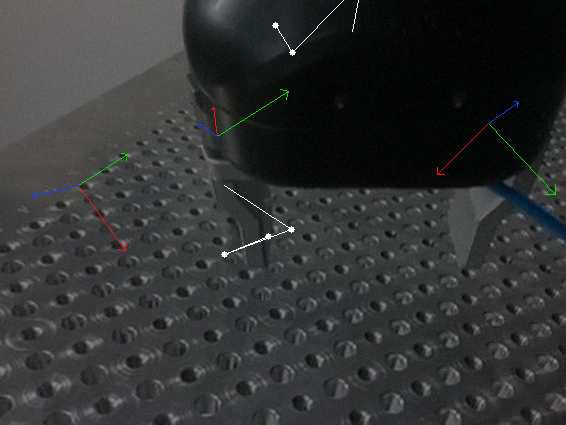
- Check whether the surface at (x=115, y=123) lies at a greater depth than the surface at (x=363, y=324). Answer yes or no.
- yes
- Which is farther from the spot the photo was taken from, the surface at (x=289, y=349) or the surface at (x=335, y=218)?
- the surface at (x=335, y=218)
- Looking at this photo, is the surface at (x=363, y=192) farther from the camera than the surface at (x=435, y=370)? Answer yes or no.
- yes
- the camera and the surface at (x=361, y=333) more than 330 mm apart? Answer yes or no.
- no
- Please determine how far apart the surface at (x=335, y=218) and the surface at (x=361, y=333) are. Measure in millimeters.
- 87 mm
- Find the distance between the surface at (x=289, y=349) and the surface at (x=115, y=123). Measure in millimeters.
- 224 mm
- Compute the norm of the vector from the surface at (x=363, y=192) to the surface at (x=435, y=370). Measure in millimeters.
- 139 mm
